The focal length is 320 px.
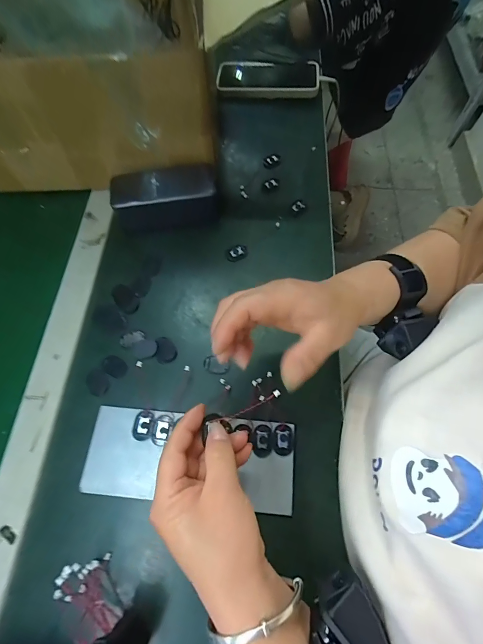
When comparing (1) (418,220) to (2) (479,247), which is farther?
(1) (418,220)

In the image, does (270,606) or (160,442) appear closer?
(270,606)

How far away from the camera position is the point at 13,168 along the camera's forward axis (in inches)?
16.16

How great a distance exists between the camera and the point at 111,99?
0.337 m

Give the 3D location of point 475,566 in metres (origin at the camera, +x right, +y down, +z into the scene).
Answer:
(0.123, 0.129, 0.167)

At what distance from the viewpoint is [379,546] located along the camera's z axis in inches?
8.22

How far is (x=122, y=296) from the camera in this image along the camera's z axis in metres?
0.385

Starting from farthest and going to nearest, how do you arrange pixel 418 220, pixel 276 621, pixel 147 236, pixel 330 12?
pixel 418 220, pixel 330 12, pixel 147 236, pixel 276 621

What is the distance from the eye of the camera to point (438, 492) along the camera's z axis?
0.206 m

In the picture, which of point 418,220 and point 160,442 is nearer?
point 160,442

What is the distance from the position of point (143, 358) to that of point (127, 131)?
0.266 metres

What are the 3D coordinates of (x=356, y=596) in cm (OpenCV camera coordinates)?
(7.1, 16.9, 19.5)

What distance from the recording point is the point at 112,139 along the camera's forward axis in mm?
381

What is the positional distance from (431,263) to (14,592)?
48.7 centimetres

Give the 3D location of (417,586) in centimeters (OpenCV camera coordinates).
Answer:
(9.9, 15.0, 17.9)

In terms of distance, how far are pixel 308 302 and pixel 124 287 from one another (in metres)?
0.252

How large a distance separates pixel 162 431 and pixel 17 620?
177 mm

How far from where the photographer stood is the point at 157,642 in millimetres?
261

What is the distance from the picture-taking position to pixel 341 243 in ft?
4.212

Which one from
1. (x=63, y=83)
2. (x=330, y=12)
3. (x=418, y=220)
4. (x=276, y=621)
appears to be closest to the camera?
(x=276, y=621)

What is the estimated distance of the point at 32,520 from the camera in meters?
0.288

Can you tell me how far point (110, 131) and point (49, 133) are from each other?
0.235 ft

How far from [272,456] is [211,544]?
125mm
